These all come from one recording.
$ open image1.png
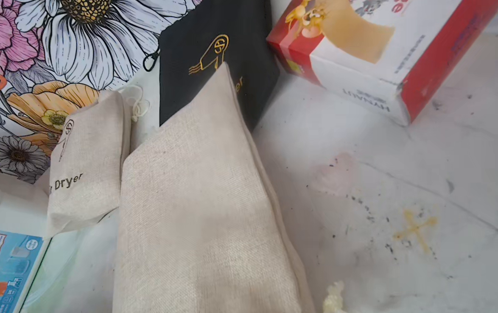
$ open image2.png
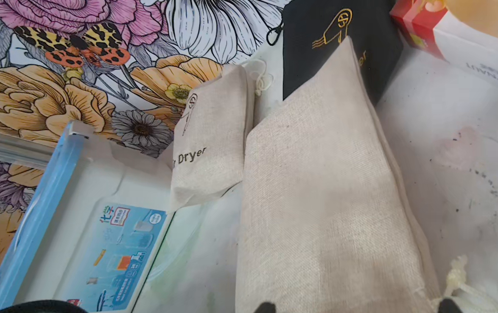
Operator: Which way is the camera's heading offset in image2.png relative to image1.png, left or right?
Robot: left
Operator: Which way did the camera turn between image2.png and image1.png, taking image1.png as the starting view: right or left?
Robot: left
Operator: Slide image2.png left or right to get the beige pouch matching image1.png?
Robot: left
